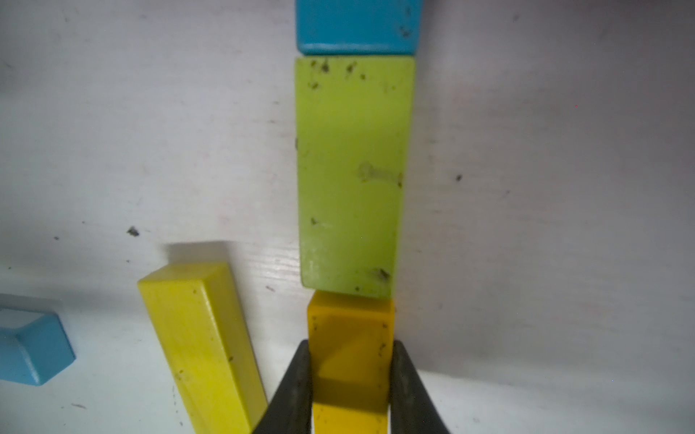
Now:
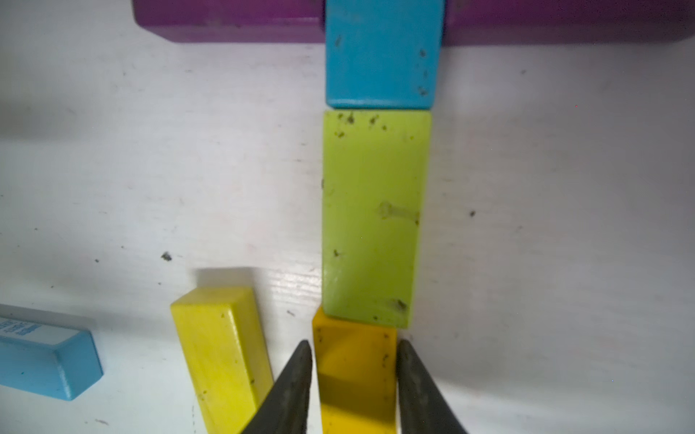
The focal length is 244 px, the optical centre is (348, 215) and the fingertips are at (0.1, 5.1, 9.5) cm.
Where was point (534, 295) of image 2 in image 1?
[521, 264]
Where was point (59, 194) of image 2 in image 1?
[5, 164]
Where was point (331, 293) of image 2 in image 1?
[310, 264]
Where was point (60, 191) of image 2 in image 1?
[6, 161]
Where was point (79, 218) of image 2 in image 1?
[32, 191]
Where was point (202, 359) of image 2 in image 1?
[176, 337]
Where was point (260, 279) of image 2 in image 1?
[236, 253]
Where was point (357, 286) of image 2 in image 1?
[336, 256]
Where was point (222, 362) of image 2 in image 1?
[197, 340]
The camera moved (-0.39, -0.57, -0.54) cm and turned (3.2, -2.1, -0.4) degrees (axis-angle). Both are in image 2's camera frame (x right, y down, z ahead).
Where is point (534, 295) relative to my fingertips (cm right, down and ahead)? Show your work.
Same point in image 1: (521, 264)
Lens distortion: small, but non-square pixels can throw off triangulation
Estimated depth ≈ 8.3 cm
Right of the camera ≈ 6.3 cm
Down from the camera ≈ 2.5 cm
Offset = (right, down, depth) - fingertips = (6.3, 2.5, 8.3) - (0.1, 5.1, 9.5) = (6.2, -2.6, -1.2) cm
Between the fingers? no
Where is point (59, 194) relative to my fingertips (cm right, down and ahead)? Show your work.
Same point in image 1: (5, 164)
Lens distortion: small
Without the rotation = (5, 164) rotated by (-3.2, 2.1, 0.4) degrees = (34, 178)
Parallax in x = 34 - 59 = -25 px
Pixels from centre = 34 - 348 = -314 px
Depth = (focal length * move right - pixels from centre * move ahead) / parallax = (244 * (-0.39) - (-314) * (-0.54)) / (-25) = (-95.16 - 169.56) / (-25) = -264.72 / (-25) = 10.6 cm
Right of the camera = (x - centre x) * depth / focal length = (59 - 348) * 10.6 / 244 = -12.6 cm
Down from the camera = (y - centre y) * depth / focal length = (194 - 215) * 10.6 / 244 = -0.9 cm
Offset = (right, down, depth) - fingertips = (-12.6, -0.9, 10.6) - (0.1, 5.1, 9.5) = (-12.7, -6.0, 1.1) cm
Between the fingers? no
